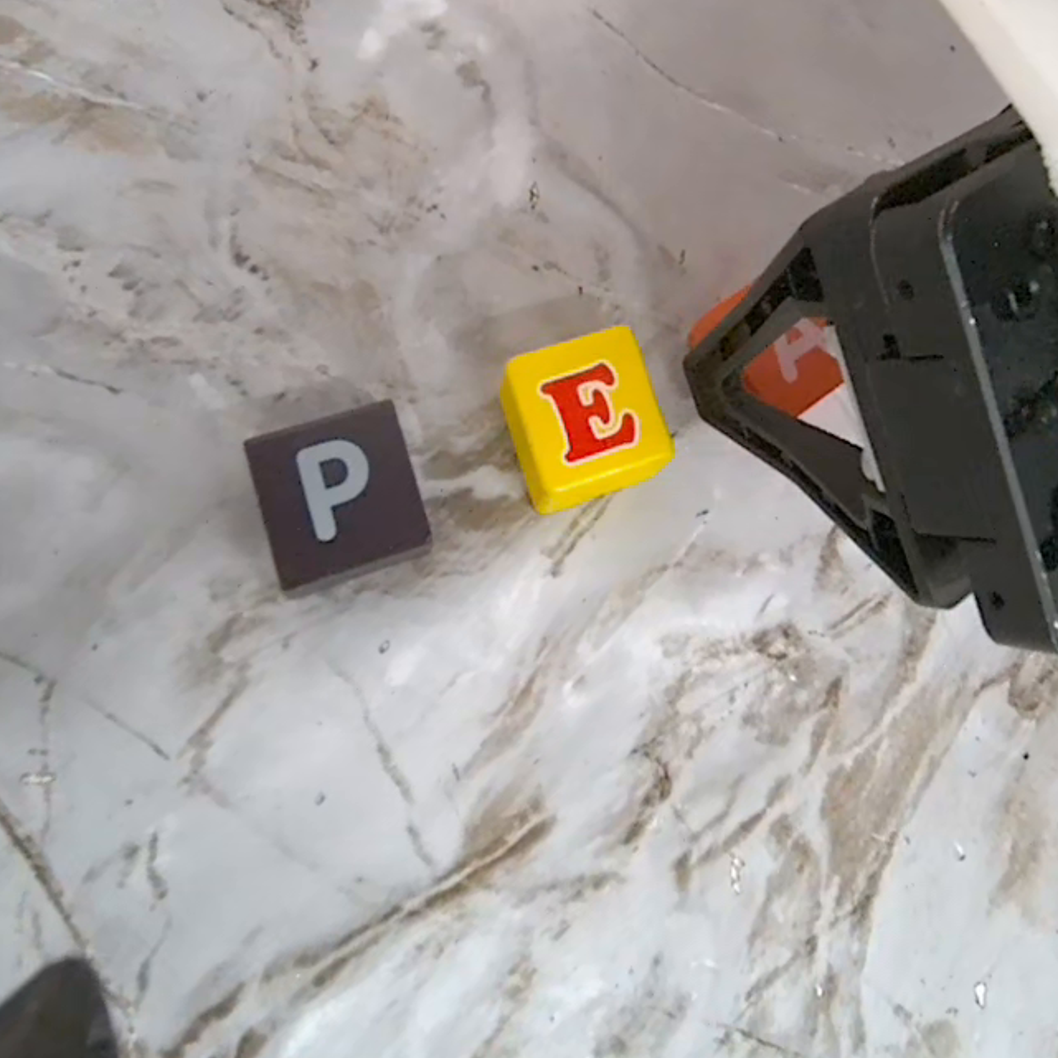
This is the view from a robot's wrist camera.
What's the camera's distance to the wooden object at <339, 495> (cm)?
21.8 centimeters
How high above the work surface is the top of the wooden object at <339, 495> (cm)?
1.5 centimeters
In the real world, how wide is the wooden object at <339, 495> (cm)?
2.9 centimeters
